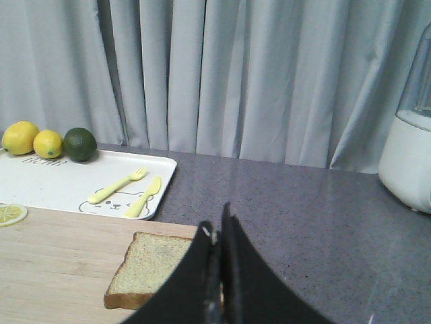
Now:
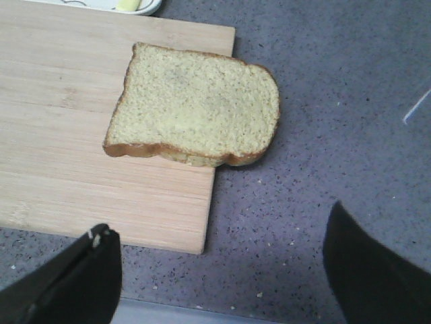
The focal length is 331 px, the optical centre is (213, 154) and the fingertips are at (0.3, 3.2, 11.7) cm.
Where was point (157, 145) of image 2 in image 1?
[147, 294]
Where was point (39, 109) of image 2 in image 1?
[55, 276]
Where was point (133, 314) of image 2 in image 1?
out of view
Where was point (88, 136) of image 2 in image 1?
[91, 294]
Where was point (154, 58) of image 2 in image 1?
[149, 241]
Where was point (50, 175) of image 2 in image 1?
[55, 321]
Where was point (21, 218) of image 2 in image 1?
out of view
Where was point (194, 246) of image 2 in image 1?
out of view
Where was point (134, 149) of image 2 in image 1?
[128, 298]
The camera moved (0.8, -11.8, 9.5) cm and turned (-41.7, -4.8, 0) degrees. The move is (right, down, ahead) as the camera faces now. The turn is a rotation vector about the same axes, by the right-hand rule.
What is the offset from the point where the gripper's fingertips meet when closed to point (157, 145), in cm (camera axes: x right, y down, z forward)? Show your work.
Same point in image 1: (147, 294)
Lens distortion: small
Corrected for the turn = (147, 294) rotated by (41.7, 4.8, 0) degrees = (178, 41)
Disparity in y = 41 - 145 = -104 px
Pixels from centre = 41 - 154 = -113 px
Depth = (focal length · move down - pixels from centre · move ahead) / disparity = (331 · (-11.8) - (-113) · 9.5) / (-104) = (-3905.8 - (-1073.5)) / (-104) = -2832.3 / (-104) = 27.2 cm
Right of the camera = (x - centre x) · depth / focal length = (157 - 213) · 27.2 / 331 = -4.6 cm
Down from the camera = (y - centre y) · depth / focal length = (145 - 154) · 27.2 / 331 = -0.7 cm
Offset = (right, down, depth) - fingertips = (-4.6, -0.7, 27.2) - (0.3, 3.2, 11.7) = (-4.9, -3.9, 15.5) cm
Between the fingers? no
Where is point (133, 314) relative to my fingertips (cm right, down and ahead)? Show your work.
Same point in image 1: out of view, so can't triangulate
Depth ≈ 24.3 cm
Right of the camera ≈ -5.8 cm
Down from the camera ≈ 11.6 cm
Offset = (right, down, depth) - fingertips = (-5.8, 11.6, 24.3) - (0.3, 3.2, 11.7) = (-6.1, 8.4, 12.6) cm
Between the fingers? no
